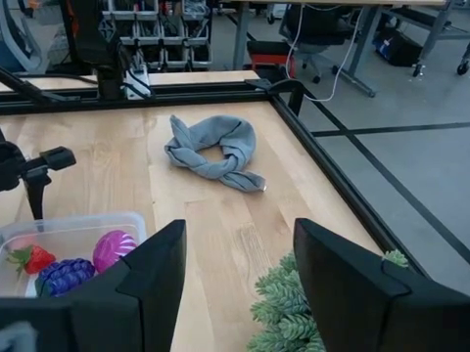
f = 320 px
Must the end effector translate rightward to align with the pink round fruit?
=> nope
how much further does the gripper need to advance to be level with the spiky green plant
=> about 8.3 centimeters
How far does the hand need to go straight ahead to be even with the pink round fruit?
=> about 21.5 centimeters
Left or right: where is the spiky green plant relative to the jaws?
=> right
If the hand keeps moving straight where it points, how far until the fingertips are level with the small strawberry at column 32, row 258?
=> about 21.0 centimeters
